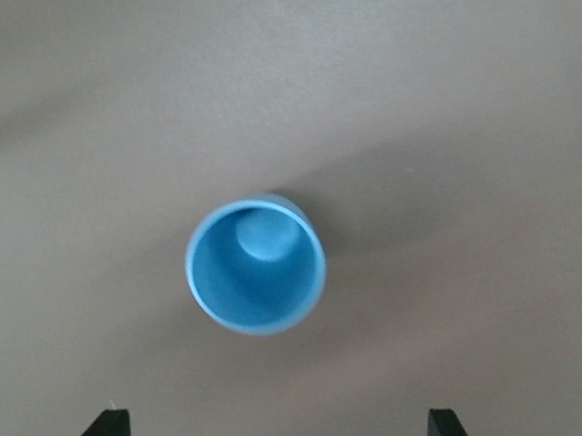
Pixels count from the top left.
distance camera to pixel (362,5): 14 inches.
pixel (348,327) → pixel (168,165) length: 8 inches.
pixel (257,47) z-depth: 15 inches.
